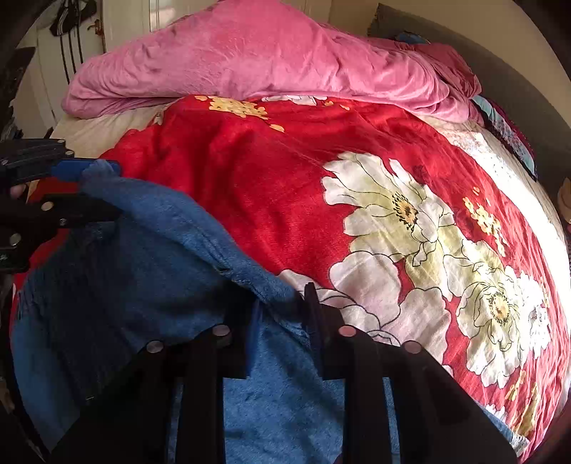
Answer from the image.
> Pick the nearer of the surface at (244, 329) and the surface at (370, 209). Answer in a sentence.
Between the surface at (244, 329) and the surface at (370, 209), the one that comes first in depth is the surface at (244, 329).
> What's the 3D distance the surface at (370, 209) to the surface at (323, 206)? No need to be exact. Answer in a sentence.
The segment joining the surface at (370, 209) and the surface at (323, 206) has a length of 4 cm.
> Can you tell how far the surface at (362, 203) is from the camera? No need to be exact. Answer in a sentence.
The camera is separated from the surface at (362, 203) by 16 cm.
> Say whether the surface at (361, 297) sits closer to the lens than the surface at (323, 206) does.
Yes.
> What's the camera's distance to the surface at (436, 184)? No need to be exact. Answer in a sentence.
Measured from the camera, the surface at (436, 184) is 21 cm away.
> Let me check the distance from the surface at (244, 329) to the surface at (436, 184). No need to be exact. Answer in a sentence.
The real-world distance between the surface at (244, 329) and the surface at (436, 184) is approximately 26 cm.
